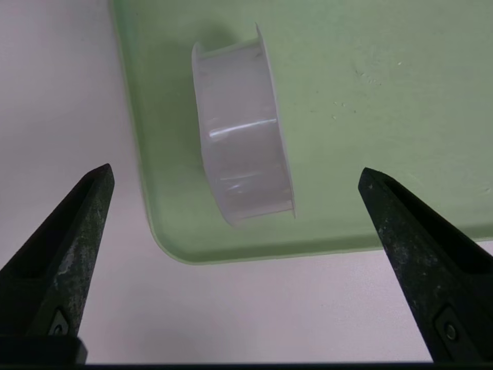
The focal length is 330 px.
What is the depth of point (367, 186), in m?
0.120
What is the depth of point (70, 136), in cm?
25.7
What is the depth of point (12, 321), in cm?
6.4
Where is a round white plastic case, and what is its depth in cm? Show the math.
Pixel: (241, 139)
Edges: (224, 47), (255, 216)
Apparent size = √((255 - 224)² + (216 - 47)²) = 172 px
Actual size ≈ 8.0 cm
Depth = focal length × actual size / apparent size = 330 × 8.0 / 172 = 15.3 cm
